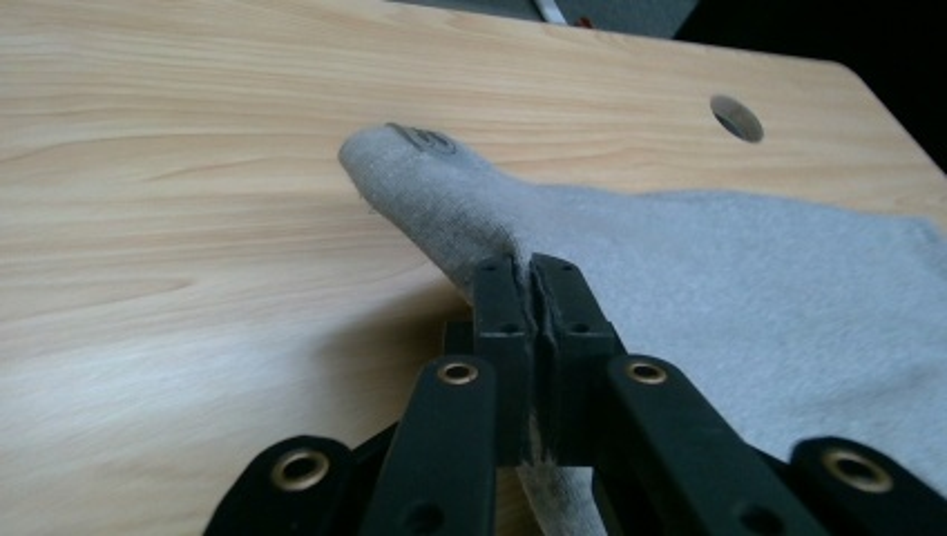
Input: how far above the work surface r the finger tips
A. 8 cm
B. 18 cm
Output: A.
